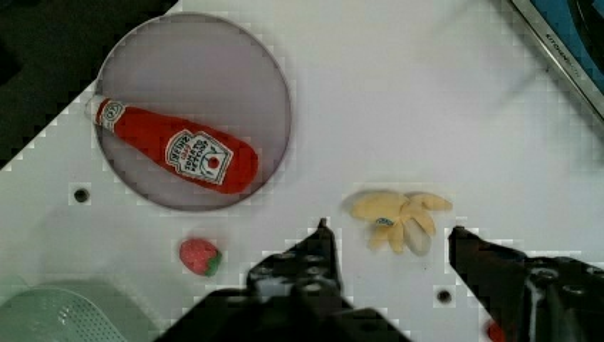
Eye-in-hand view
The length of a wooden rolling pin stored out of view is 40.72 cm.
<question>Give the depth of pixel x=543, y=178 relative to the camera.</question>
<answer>578 mm</answer>
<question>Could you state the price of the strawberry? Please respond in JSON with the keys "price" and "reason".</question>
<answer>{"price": null, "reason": "The price cannot be determined from the photo."}</answer>
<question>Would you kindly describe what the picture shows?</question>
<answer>The picture shows a white surface viewed from above, holding a red bottle on a round plate, a yellow banana-like item with its peel spread, a strawberry and part of a green perforated container, with dark gripper parts at the lower edge.</answer>
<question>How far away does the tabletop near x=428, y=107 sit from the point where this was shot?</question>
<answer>577 mm</answer>
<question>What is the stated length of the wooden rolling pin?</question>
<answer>40.72 cm</answer>
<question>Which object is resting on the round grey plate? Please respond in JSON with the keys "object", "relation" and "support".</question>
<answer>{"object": "red ketchup bottle", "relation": "on", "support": "round grey plate"}</answer>
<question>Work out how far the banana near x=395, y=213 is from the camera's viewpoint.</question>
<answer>563 mm</answer>
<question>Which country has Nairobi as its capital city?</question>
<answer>Nairobi is the capital city of Kenya.</answer>
